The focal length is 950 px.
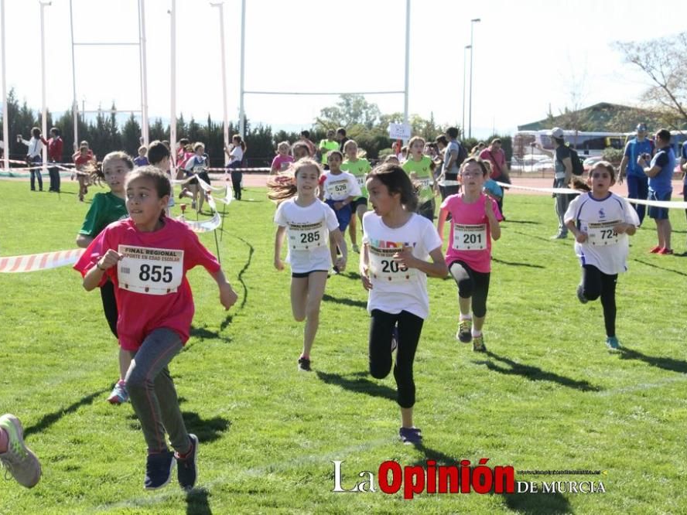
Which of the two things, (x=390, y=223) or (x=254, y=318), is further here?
(x=254, y=318)

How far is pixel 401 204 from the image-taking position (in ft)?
21.4

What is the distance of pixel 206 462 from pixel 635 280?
998 cm

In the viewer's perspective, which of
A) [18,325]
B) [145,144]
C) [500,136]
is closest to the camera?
[18,325]

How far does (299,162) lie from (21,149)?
45278 mm

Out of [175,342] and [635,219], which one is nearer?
[175,342]

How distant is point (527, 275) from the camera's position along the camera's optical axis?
14.9 m

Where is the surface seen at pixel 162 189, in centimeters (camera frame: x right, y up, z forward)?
(-105, 40, 548)

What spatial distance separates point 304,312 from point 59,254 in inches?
91.6

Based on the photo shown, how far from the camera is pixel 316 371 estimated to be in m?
8.51

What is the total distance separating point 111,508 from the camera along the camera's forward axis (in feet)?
16.8

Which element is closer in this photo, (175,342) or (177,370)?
(175,342)

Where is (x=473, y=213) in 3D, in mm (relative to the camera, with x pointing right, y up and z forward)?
(1260, 432, 9236)

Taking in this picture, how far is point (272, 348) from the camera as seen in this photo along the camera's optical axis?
9468 mm

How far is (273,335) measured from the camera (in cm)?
1010

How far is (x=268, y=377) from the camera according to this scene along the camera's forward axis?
27.0ft

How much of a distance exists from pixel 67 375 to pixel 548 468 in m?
4.31

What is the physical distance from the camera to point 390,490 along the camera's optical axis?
551cm

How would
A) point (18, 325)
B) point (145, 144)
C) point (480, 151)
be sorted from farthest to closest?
1. point (145, 144)
2. point (480, 151)
3. point (18, 325)

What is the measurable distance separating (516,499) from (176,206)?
22.0m

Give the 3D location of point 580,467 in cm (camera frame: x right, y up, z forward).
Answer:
(148, -131, 595)

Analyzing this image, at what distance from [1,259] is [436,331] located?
15.4ft

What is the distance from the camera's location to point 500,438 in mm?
6534
